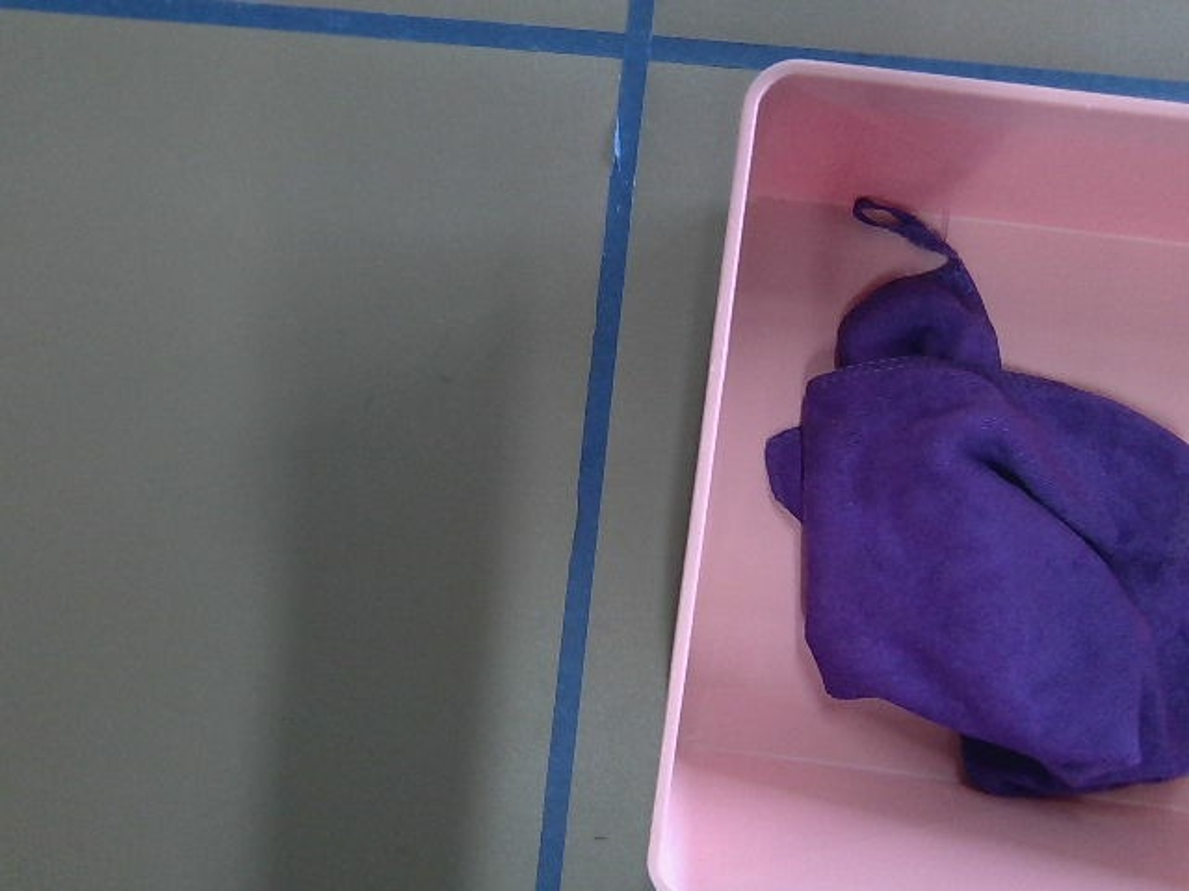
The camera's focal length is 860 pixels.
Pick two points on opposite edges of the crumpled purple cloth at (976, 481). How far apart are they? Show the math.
Physical span ≈ 20.0 cm
Edges: (976, 286), (976, 787)
Apparent span = 787 − 286 = 501 px
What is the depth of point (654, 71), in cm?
34.3
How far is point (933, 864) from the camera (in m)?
0.29
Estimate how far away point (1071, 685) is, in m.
0.31
